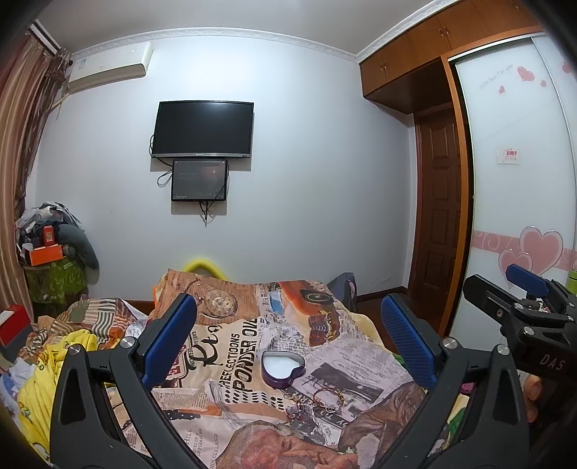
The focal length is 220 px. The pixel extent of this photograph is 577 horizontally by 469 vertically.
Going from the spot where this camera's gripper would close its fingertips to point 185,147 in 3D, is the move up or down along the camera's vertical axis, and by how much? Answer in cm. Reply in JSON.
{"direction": "up", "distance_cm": 63.5}

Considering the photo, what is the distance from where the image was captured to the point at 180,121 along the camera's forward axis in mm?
1320

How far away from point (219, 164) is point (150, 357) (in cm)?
155.6

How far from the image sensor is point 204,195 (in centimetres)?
145.4

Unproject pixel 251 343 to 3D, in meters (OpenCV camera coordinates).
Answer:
(-0.102, 0.296, 0.533)

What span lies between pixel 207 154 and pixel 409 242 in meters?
2.16

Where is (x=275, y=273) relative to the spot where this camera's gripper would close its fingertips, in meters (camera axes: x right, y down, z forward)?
(-0.114, 0.296, 1.635)

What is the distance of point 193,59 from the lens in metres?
1.30

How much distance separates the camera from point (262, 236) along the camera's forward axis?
1.70 m

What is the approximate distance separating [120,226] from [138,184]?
13.65 inches

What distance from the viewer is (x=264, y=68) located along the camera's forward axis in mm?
1511

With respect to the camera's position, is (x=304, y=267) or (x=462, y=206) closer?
(x=462, y=206)

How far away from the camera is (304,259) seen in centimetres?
183.6

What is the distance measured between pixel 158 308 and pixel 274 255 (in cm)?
112.2

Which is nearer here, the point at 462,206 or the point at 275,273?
the point at 462,206

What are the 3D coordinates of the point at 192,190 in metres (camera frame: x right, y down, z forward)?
(-0.672, -0.290, 1.420)

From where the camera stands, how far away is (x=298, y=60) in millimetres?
1589

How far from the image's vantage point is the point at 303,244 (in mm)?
1813

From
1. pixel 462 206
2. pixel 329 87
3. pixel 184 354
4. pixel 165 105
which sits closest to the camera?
pixel 184 354

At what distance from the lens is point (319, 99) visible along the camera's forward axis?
169.9cm

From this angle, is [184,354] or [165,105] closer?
[184,354]

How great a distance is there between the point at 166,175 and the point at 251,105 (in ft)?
2.70

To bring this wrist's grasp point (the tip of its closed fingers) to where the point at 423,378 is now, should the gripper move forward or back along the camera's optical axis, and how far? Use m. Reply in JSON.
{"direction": "back", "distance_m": 0.069}

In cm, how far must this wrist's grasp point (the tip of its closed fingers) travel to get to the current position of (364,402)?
37.8

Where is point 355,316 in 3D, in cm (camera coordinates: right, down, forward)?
(26.0, 33.1, 80.6)

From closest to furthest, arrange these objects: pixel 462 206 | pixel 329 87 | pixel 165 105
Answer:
pixel 462 206, pixel 165 105, pixel 329 87

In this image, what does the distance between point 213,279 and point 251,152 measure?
1.02 meters
